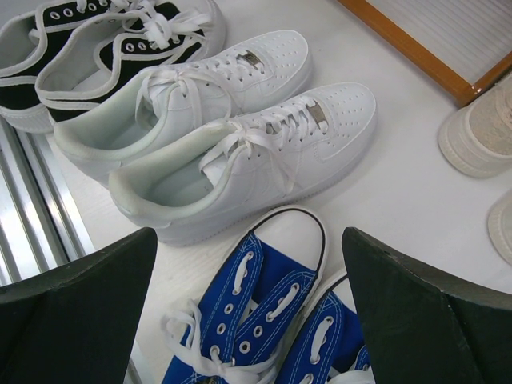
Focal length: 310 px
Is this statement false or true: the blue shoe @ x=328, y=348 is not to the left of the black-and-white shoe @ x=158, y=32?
true
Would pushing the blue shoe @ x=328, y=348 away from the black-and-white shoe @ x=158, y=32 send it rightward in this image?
yes
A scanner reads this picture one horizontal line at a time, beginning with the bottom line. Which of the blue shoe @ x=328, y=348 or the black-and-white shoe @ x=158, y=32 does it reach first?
the blue shoe
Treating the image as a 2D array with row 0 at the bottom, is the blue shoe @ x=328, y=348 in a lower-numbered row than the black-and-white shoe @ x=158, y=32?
yes
